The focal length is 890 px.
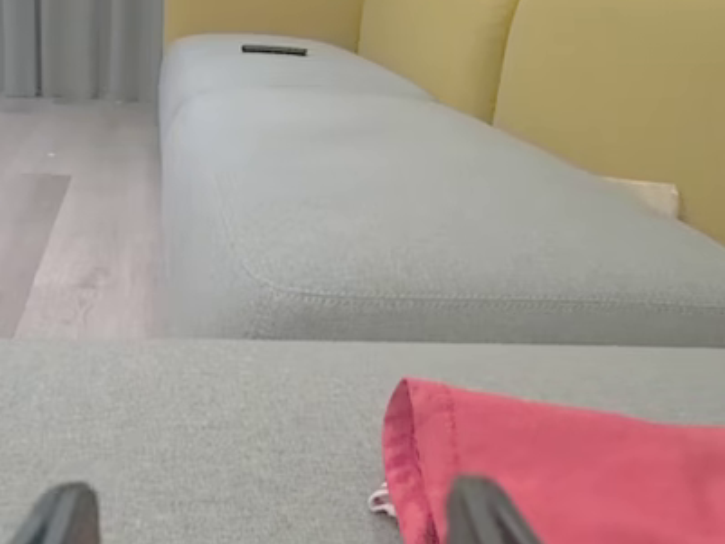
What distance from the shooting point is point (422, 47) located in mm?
2251

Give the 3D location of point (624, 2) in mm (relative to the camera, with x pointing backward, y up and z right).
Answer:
(-1389, 378, 370)

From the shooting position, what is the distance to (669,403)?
0.470 m

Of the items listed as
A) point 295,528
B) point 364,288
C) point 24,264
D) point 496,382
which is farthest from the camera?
point 24,264

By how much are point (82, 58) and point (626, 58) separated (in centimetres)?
287.5

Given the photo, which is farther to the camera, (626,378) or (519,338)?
(519,338)

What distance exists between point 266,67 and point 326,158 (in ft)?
2.903

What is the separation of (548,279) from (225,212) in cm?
33.9

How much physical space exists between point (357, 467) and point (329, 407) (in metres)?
0.061

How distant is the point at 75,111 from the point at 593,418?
133.37 inches

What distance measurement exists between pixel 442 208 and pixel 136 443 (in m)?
0.586

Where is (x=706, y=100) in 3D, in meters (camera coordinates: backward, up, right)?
(-1.151, 0.199, 0.407)

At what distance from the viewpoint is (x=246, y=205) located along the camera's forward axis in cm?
91.8

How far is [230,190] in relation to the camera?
988 millimetres

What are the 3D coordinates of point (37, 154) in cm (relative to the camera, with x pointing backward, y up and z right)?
(-264.7, 35.3, -97.3)

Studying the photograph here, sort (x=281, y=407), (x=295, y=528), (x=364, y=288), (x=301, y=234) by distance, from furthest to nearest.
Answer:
(x=301, y=234) → (x=364, y=288) → (x=281, y=407) → (x=295, y=528)

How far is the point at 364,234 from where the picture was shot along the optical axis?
0.818 m

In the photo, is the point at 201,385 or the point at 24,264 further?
the point at 24,264

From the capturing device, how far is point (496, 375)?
488mm

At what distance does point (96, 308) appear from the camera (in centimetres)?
153.6

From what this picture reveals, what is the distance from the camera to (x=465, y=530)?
9.7 cm

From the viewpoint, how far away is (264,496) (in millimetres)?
338
